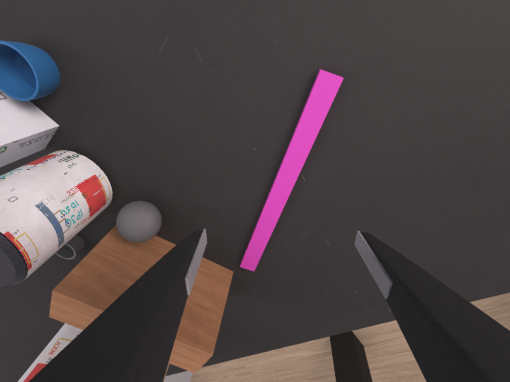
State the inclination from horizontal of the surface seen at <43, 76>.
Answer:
88°
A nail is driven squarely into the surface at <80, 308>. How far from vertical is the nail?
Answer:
0°
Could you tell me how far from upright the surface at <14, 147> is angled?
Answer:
0°
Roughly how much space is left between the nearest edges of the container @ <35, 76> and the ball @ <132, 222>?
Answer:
0.11 meters
